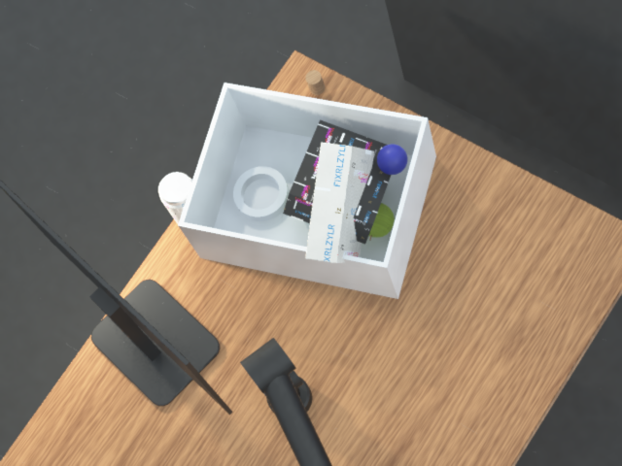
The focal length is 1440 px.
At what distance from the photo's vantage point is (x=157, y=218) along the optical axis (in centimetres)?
357.7

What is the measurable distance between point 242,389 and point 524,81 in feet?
3.254

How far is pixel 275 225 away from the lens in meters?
2.808

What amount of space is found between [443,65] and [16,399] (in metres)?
1.292

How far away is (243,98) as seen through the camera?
2.777 metres

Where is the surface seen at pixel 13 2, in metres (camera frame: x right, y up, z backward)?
(-0.803, 0.623, -3.894)

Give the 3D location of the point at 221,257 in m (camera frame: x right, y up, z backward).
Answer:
(-0.173, -0.048, -2.773)

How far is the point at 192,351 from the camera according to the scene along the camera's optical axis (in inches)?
107.59

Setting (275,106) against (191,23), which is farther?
(191,23)

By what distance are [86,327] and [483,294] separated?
1196 millimetres

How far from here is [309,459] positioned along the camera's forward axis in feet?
7.545

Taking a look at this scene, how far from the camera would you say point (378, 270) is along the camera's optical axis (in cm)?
258.3

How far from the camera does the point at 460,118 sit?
3535mm

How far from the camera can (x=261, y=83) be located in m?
3.669

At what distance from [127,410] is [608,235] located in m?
0.959

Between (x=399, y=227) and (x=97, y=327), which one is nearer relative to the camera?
(x=399, y=227)
